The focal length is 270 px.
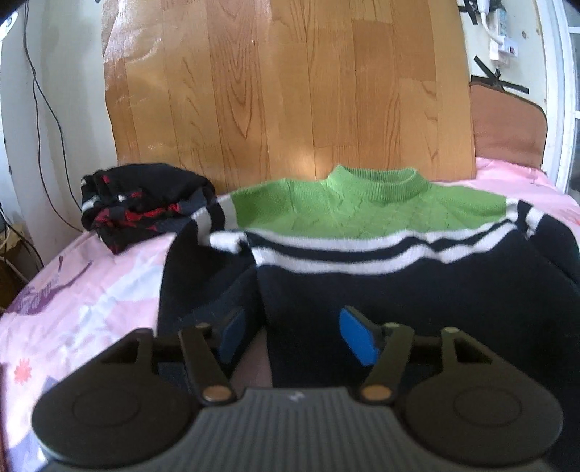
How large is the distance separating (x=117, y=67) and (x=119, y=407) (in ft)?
1.976

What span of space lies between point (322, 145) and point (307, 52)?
0.191 metres

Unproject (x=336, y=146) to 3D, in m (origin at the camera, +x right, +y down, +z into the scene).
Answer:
(0.080, -0.202, 0.503)

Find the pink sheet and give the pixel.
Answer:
(91, 291)

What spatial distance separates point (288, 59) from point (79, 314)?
509 millimetres

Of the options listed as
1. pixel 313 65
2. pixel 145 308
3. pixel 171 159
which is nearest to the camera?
pixel 145 308

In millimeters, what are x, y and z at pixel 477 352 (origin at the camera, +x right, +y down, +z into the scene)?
(62, 35, 72)

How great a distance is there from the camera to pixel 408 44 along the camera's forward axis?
0.395 meters

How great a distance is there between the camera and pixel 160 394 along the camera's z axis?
54mm

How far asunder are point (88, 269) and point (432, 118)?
2.202 feet

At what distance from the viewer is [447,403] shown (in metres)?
0.050

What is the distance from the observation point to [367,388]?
0.061 meters

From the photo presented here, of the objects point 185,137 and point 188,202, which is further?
point 185,137

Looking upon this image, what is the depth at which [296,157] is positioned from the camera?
0.509m

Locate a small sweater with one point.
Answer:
(363, 225)

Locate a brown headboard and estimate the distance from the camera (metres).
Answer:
(508, 127), 0.472 metres

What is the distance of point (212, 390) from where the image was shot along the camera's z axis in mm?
60

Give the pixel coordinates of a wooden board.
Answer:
(283,91)

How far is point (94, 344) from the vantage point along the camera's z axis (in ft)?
0.585

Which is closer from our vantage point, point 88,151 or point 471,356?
point 471,356

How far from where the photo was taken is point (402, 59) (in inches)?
16.21
